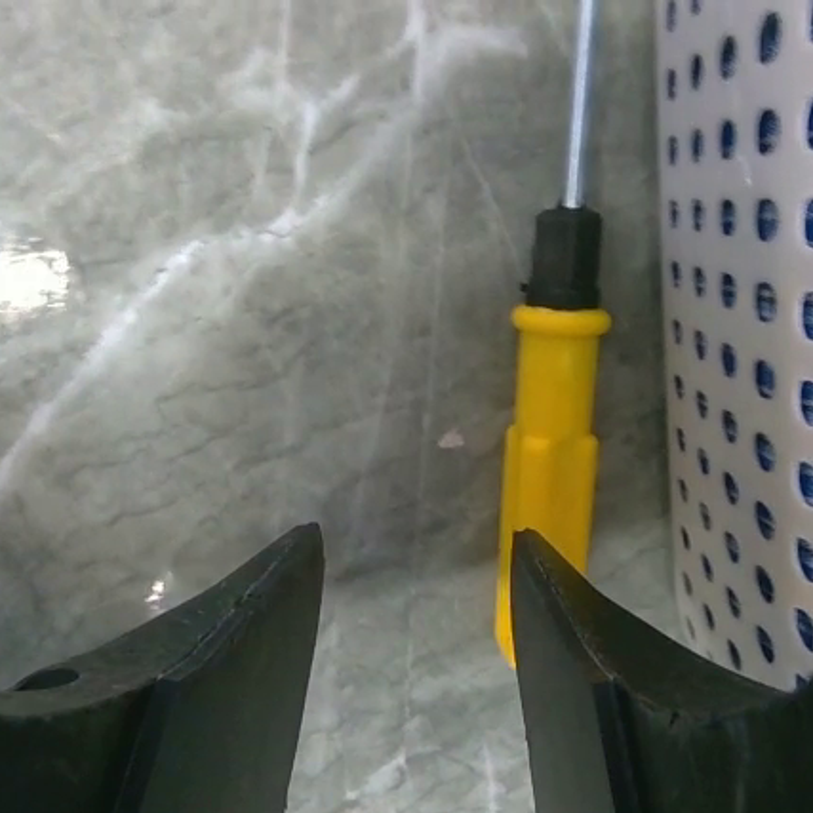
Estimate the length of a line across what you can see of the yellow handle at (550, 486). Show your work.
Actual span: about 1.8 cm
Opposite edges: (504, 484), (593, 489)
Span in pixels = sqrt((593 - 504)^2 + (489 - 484)^2) = 89 px
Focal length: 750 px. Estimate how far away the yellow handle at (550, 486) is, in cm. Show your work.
Depth = focal length * actual span / span in pixels = 750 * 1.8 / 89 = 15.2 cm
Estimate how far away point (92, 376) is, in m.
0.141
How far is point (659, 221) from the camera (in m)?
0.159
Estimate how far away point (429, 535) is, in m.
0.166
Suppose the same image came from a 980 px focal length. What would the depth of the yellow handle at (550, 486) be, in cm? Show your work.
Depth = focal length * actual span / span in pixels = 980 * 1.8 / 89 = 19.8 cm
